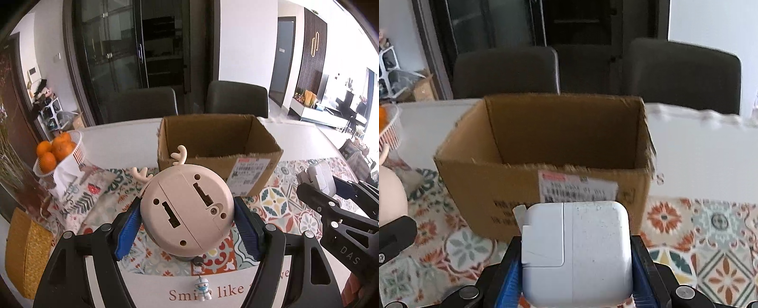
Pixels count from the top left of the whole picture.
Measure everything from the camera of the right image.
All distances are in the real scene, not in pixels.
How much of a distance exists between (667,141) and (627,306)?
344 mm

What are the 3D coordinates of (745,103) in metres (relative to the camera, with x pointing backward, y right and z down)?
(-1.349, 1.098, -0.335)

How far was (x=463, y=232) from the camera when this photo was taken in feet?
1.236

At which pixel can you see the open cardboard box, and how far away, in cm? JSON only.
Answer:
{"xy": [546, 155], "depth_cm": 42.6}

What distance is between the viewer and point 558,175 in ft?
0.797

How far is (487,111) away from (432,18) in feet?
5.427

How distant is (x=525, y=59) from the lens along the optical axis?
0.712 m

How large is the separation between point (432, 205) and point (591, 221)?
0.418 meters

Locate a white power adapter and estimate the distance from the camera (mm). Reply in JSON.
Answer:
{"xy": [578, 253], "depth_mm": 96}

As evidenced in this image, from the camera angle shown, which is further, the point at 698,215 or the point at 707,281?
the point at 698,215

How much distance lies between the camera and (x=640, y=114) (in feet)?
1.119

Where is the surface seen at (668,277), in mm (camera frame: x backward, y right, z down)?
(-80, 35, 43)

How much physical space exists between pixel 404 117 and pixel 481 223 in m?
0.607

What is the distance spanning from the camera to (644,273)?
0.084 meters

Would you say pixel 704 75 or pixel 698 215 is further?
pixel 704 75

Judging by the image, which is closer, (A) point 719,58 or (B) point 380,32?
(A) point 719,58

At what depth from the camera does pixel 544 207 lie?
4.18 inches

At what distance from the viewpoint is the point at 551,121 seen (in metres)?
0.383

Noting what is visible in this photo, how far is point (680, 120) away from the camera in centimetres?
57.2
